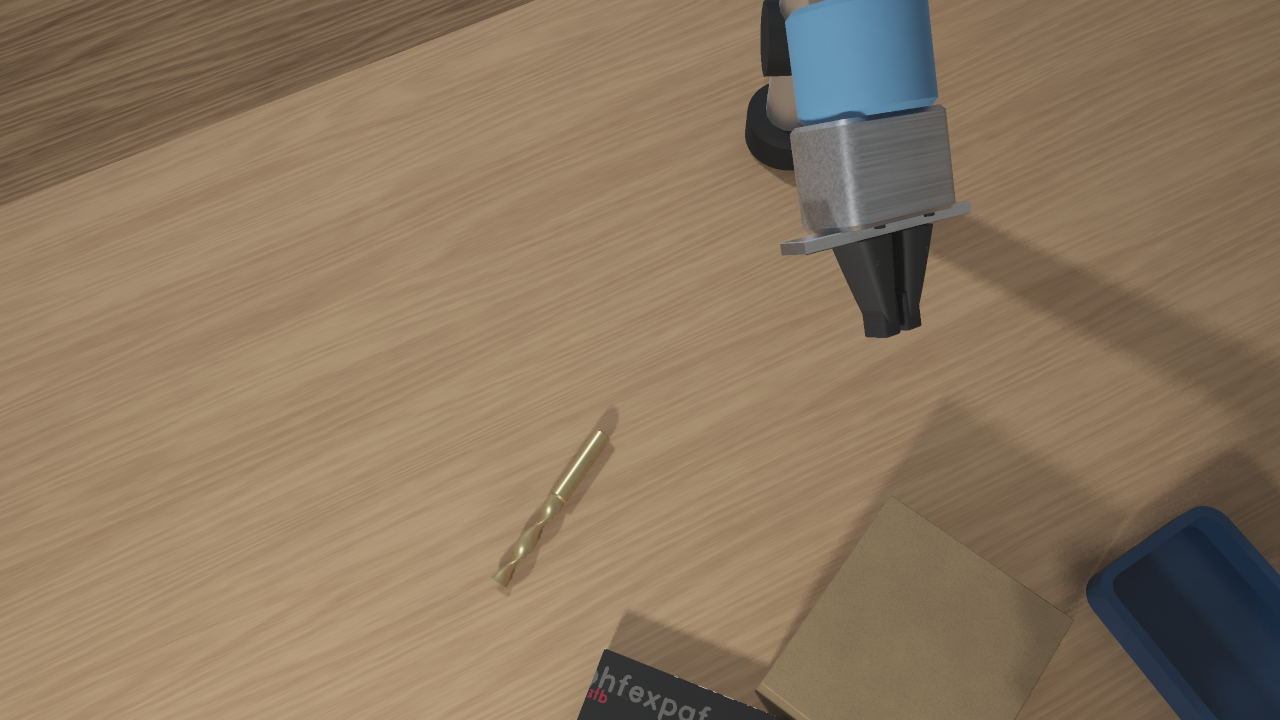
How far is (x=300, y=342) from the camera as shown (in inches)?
29.26

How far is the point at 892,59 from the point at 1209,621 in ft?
1.475

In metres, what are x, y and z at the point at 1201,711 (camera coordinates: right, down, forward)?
(0.335, 0.210, 0.597)

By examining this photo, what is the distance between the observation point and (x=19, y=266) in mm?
777

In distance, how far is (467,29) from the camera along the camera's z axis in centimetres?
86.4

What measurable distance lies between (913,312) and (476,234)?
1.341ft

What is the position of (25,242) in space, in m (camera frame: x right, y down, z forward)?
(-0.482, -0.092, 0.786)

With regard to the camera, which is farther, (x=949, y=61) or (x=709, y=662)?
(x=949, y=61)

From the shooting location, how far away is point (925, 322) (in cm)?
73.6

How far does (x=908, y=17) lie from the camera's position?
1.374ft

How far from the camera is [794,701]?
0.586 meters

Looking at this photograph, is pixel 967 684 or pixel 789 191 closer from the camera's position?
pixel 967 684

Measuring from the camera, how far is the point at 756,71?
0.837 metres

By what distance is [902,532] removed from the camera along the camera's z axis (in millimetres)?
626

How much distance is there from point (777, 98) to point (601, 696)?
1.440 ft

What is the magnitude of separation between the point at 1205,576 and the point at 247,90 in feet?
5.181

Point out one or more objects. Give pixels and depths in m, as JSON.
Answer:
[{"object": "box", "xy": [916, 633], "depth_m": 0.600}]
